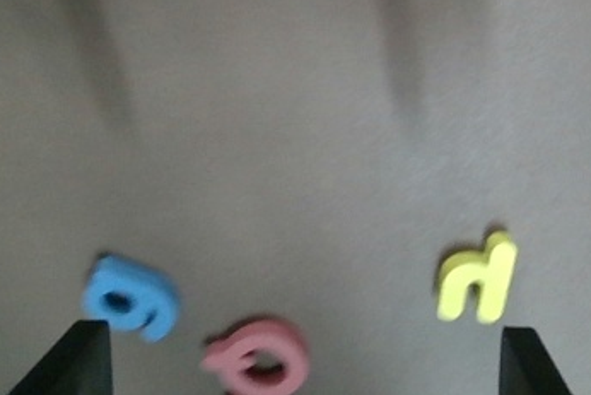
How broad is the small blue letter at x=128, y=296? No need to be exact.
Around 3 centimeters.
